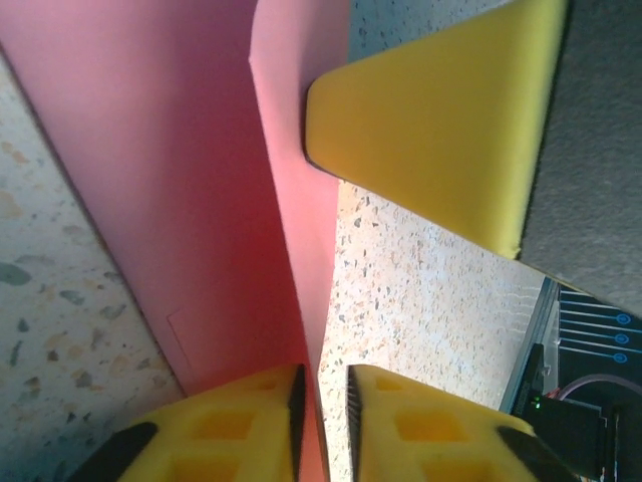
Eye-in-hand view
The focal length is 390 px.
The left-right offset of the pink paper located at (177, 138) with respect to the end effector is 2.9cm to the left.
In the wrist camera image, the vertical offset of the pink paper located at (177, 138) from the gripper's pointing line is 5.7cm up.
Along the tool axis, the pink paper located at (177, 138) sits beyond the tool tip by 0.7cm.
